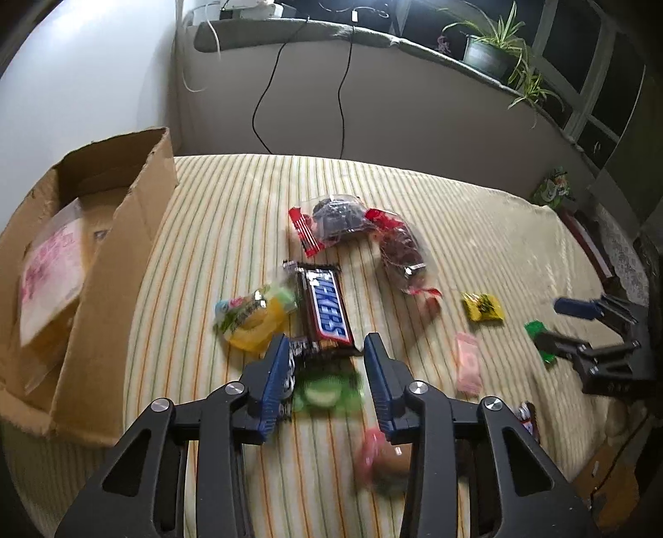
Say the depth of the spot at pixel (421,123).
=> Approx. 51 centimetres.
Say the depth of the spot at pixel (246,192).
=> Approx. 22 centimetres.
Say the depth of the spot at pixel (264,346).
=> Approx. 14 centimetres.
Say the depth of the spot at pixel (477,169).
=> Approx. 62 centimetres.
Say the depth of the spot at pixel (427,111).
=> Approx. 48 centimetres.
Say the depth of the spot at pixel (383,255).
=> Approx. 18 centimetres.
